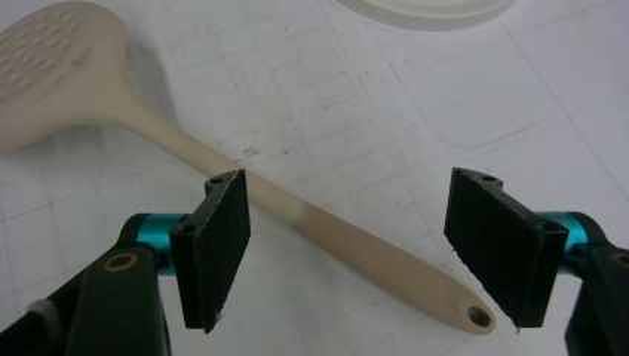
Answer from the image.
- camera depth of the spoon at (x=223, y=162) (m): 0.159
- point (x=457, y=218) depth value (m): 0.101
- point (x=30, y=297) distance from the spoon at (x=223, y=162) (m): 0.118
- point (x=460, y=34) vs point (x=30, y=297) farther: point (x=460, y=34)
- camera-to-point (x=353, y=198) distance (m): 0.190
